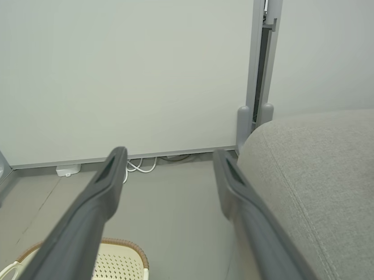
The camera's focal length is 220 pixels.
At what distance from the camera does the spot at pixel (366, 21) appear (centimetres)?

approximately 62.1 centimetres

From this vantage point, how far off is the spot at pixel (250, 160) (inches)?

approximately 17.3 inches

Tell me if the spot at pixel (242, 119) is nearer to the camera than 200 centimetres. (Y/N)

Y

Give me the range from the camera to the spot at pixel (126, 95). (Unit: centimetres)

approximately 70.9 centimetres

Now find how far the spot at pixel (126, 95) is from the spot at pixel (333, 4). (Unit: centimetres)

approximately 63.8 centimetres

